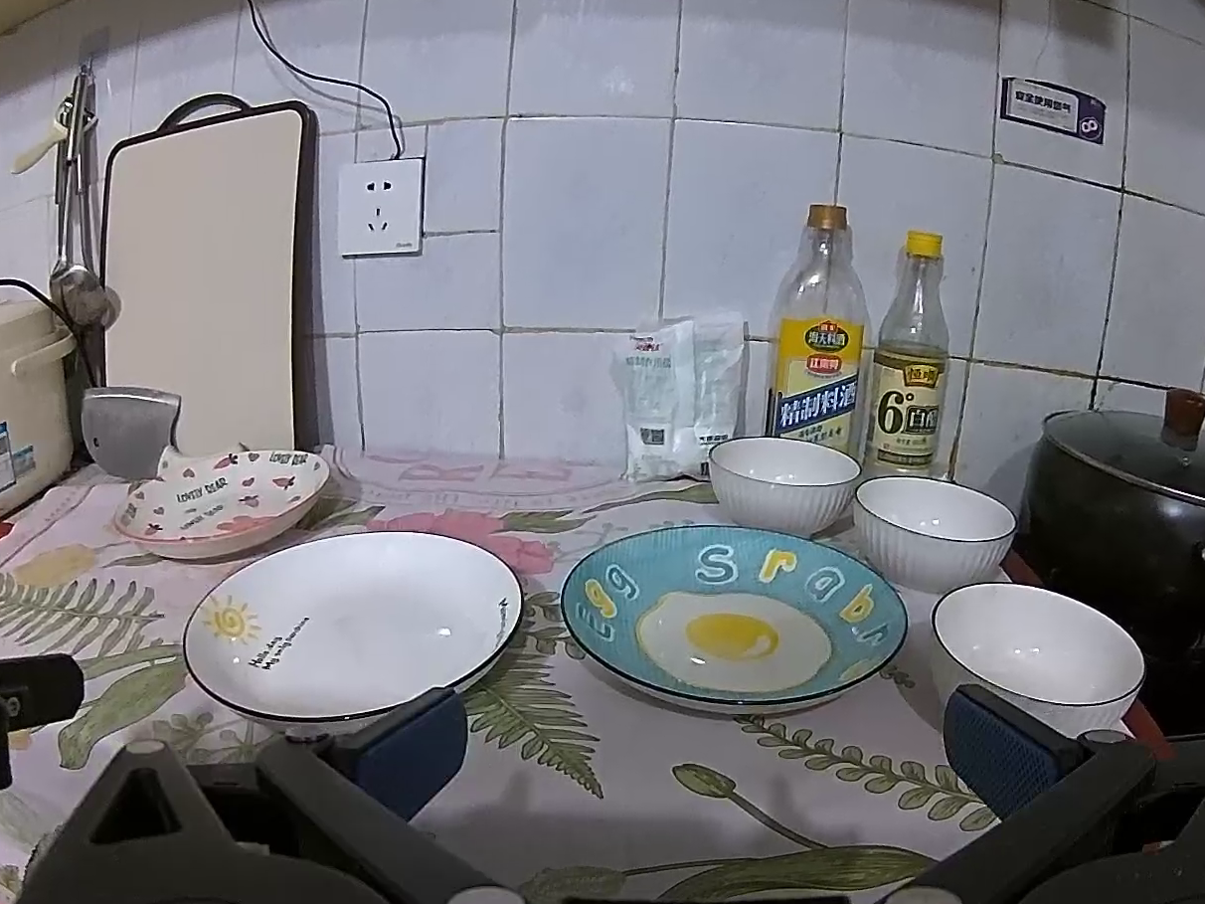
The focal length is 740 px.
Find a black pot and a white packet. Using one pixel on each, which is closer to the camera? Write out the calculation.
Black pot: at (1153, 521), depth ≈ 46.8 cm
White packet: at (678, 373), depth ≈ 65.5 cm
Depths: 46.8 < 65.5
Closer: black pot
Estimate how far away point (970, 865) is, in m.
0.063
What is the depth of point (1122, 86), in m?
0.569
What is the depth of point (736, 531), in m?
0.518
